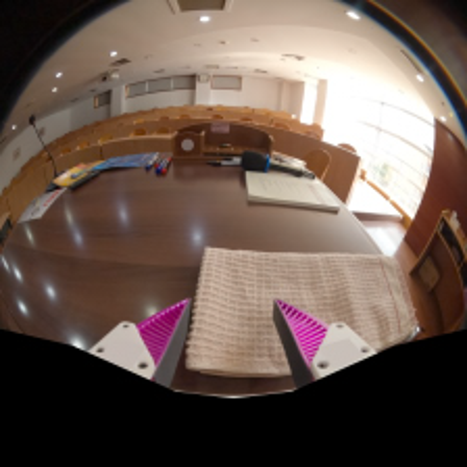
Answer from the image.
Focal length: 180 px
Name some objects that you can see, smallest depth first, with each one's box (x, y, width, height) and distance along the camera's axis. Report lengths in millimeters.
- beige woven towel: [186, 248, 231, 129], 170 mm
- white notebook: [246, 171, 94, 42], 473 mm
- black microphone: [242, 150, 73, 29], 560 mm
- wooden chair: [304, 150, 27, 29], 1856 mm
- wooden chair: [129, 127, 17, 11], 2729 mm

